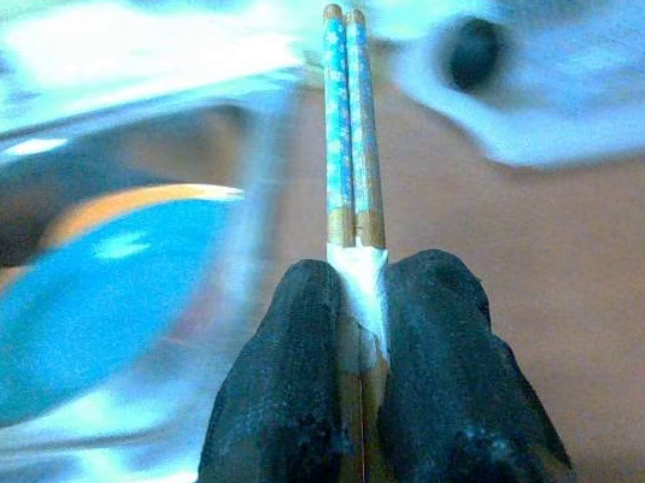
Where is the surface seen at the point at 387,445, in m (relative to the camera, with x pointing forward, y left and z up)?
(0.072, -0.010, -0.030)

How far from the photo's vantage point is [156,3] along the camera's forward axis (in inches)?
21.27

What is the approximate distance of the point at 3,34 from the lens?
0.589 m

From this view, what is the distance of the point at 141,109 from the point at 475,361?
57.8cm

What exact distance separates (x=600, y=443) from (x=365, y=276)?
11.0 cm

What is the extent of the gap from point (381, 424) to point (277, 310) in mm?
24

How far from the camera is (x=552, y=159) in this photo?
0.841 feet

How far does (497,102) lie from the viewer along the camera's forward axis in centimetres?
31.3

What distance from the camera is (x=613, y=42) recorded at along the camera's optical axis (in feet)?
1.101

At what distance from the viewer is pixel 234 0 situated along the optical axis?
531 millimetres

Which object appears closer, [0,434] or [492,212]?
[0,434]

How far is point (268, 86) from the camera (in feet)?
1.669

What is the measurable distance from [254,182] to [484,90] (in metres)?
0.168

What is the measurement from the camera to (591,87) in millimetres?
296

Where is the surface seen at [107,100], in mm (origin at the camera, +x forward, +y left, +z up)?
(592, 266, 175)

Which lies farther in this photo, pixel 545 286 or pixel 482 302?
pixel 545 286

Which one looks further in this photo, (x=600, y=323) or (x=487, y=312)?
(x=600, y=323)

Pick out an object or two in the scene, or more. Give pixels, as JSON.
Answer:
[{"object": "plates", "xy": [94, 294]}]
